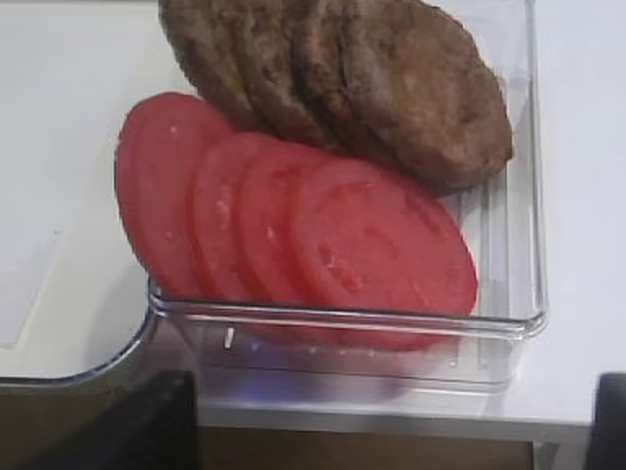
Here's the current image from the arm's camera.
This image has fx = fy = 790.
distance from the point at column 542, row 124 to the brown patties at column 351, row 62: 0.110 metres
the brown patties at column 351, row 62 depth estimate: 0.308 metres
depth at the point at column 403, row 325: 0.255 metres
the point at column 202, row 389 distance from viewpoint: 0.294 metres
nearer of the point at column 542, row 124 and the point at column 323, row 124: The point at column 323, row 124
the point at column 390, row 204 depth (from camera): 0.307 metres
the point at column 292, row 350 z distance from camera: 0.279 metres
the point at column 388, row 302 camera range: 0.278 metres
